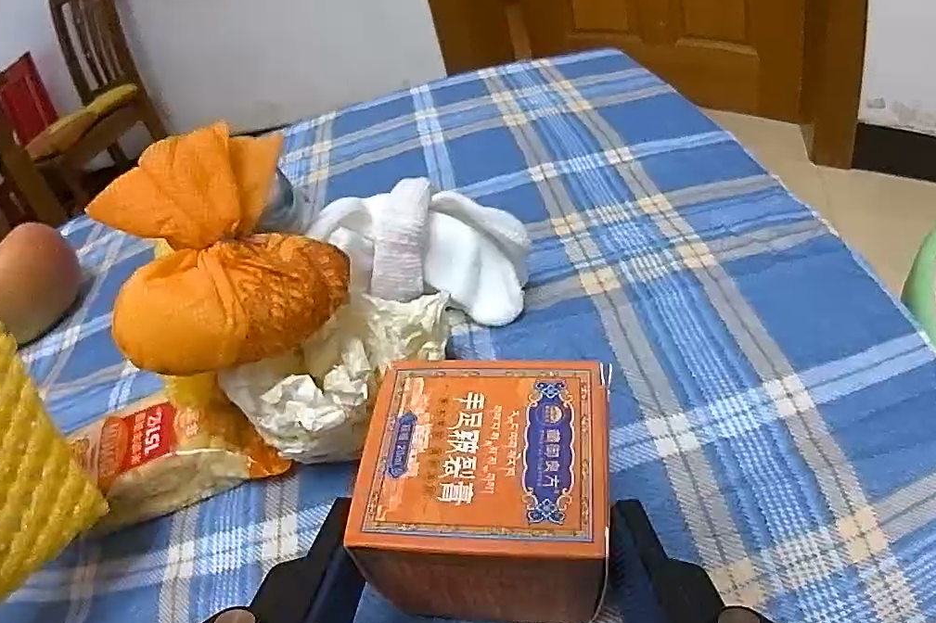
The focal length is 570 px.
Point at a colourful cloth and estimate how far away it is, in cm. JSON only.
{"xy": [796, 443], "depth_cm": 14.0}
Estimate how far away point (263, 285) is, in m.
0.124
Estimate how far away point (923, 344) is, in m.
0.150
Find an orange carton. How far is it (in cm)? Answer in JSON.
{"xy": [482, 481], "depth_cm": 10.1}
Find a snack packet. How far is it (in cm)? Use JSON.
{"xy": [158, 456], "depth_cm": 15.4}
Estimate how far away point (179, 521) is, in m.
0.161
